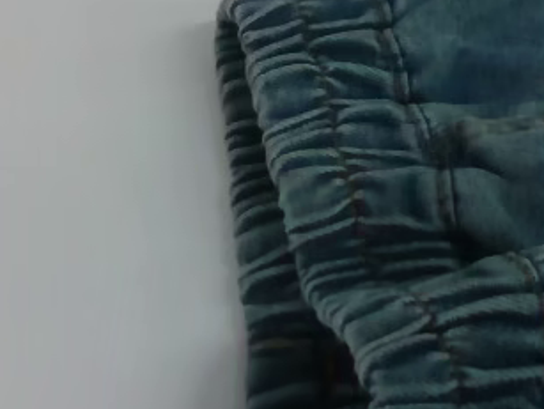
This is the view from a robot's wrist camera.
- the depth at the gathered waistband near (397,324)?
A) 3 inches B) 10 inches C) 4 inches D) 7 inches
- B) 10 inches
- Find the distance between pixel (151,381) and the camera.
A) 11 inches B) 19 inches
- A) 11 inches
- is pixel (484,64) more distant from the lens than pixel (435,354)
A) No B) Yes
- B) Yes
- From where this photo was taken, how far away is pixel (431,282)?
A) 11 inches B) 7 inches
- A) 11 inches
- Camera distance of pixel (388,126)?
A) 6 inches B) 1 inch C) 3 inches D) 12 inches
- D) 12 inches
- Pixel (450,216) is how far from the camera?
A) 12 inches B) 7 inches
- A) 12 inches
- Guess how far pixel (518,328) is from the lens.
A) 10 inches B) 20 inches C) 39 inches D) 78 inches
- A) 10 inches
